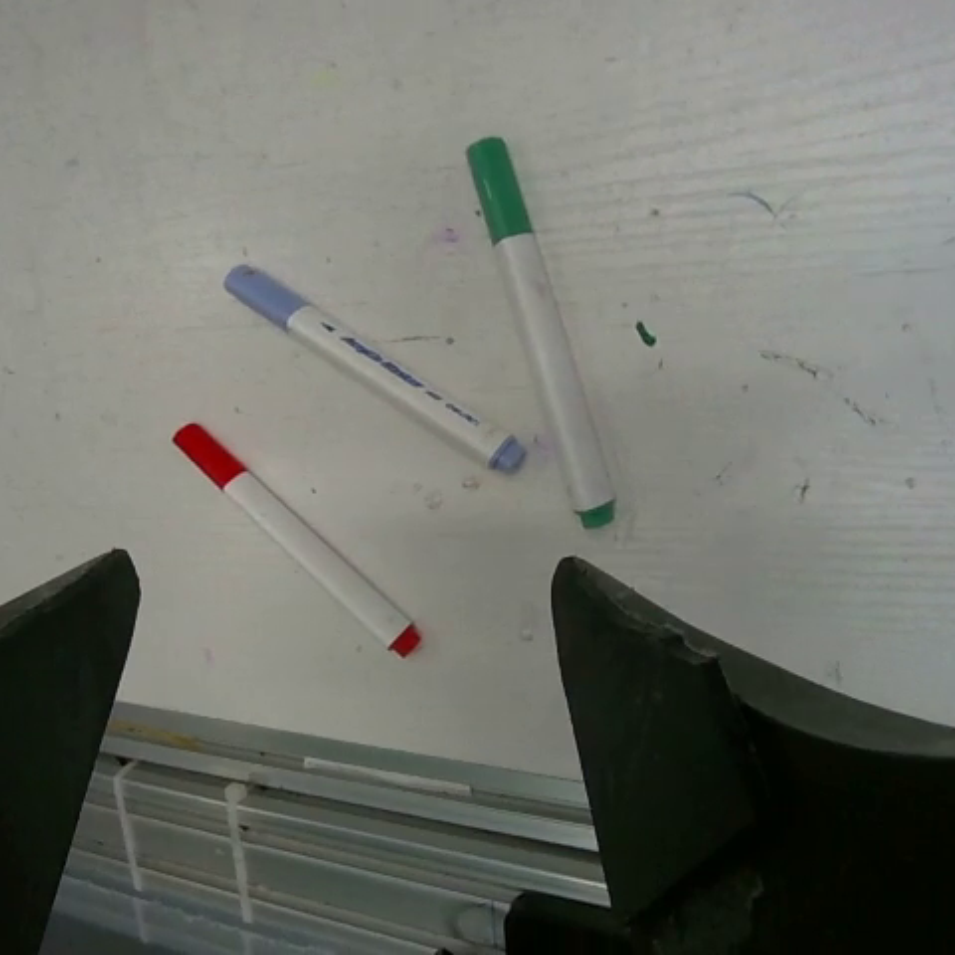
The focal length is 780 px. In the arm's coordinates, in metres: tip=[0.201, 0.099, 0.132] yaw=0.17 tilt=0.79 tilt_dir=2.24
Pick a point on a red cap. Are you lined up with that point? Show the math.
Red cap: at (190, 438)
Spot straight below the gripper: (517, 470)
Error right in the image: about -0.129 m
Error up in the image: about 0.002 m
Image right, in the arm's axes = (cos(yaw), sin(yaw)) = (cos(0.17), sin(0.17)) = (0.986, 0.169)
Image up, in the arm's axes = (-sin(yaw), cos(yaw)) = (-0.169, 0.986)
Move = error right * image right + error up * image up = -0.129 * (0.986, 0.169) + 0.002 * (-0.169, 0.986) = (-0.128, -0.020) m
Target = tip + move = (0.201, 0.099) + (-0.128, -0.020) = (0.073, 0.079) m
Length of the move = sqrt((-0.128)^2 + (-0.020)^2) = 0.130 m
Lined up (within 0.02 m)? 0.130 >= 0.02, so no
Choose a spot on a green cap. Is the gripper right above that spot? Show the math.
Green cap: at (486, 154)
Spot straight below the gripper: (517, 470)
Error right in the image: about -0.012 m
Error up in the image: about 0.096 m
Image right, in the arm's axes = (cos(yaw), sin(yaw)) = (cos(0.17), sin(0.17)) = (0.986, 0.169)
Image up, in the arm's axes = (-sin(yaw), cos(yaw)) = (-0.169, 0.986)
Move = error right * image right + error up * image up = -0.012 * (0.986, 0.169) + 0.096 * (-0.169, 0.986) = (-0.028, 0.093) m
Target = tip + move = (0.201, 0.099) + (-0.028, 0.093) = (0.173, 0.192) m
Length of the move = sqrt((-0.028)^2 + 0.093^2) = 0.097 m
Lined up (within 0.02 m)? 0.097 >= 0.02, so no
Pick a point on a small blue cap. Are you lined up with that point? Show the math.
Small blue cap: at (251, 287)
Spot straight below the gripper: (517, 470)
Error right in the image: about -0.099 m
Error up in the image: about 0.059 m
Image right, in the arm's axes = (cos(yaw), sin(yaw)) = (cos(0.17), sin(0.17)) = (0.986, 0.169)
Image up, in the arm's axes = (-sin(yaw), cos(yaw)) = (-0.169, 0.986)
Move = error right * image right + error up * image up = -0.099 * (0.986, 0.169) + 0.059 * (-0.169, 0.986) = (-0.108, 0.041) m
Target = tip + move = (0.201, 0.099) + (-0.108, 0.041) = (0.093, 0.140) m
Length of the move = sqrt((-0.108)^2 + 0.041^2) = 0.116 m
Lined up (within 0.02 m)? 0.116 >= 0.02, so no
